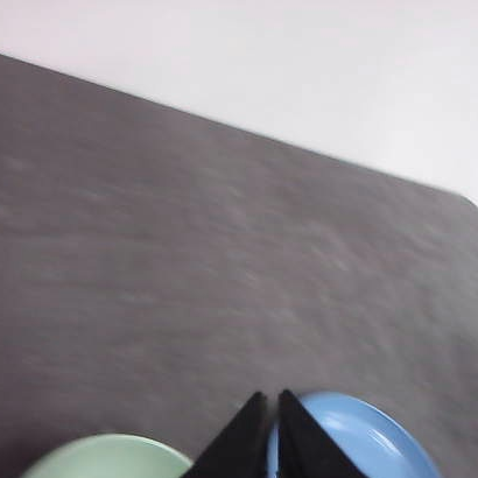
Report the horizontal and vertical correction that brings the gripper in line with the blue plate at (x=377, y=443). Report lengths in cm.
10.2 centimetres right; 26.6 centimetres down.
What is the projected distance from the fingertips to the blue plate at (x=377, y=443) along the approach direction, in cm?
33.3 centimetres.
